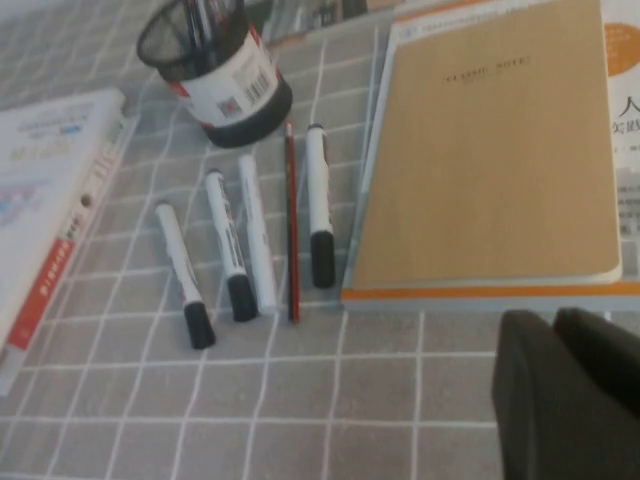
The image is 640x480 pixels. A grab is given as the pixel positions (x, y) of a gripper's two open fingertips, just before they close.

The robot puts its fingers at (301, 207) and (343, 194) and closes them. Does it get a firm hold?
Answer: Yes

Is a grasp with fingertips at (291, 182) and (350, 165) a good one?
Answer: Yes

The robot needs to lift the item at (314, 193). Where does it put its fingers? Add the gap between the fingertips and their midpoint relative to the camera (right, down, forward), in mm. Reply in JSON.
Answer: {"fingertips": [[298, 209], [346, 196]], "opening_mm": 36, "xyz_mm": [7, -30, 422]}

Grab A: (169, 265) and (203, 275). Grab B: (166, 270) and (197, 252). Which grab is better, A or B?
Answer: B

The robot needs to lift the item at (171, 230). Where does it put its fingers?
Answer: [[166, 281], [206, 258]]

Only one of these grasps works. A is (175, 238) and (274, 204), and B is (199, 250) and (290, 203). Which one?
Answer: B

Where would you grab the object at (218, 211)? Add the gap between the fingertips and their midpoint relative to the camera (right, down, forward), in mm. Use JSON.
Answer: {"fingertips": [[209, 250], [281, 220]], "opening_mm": 58, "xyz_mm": [-48, -7, 433]}

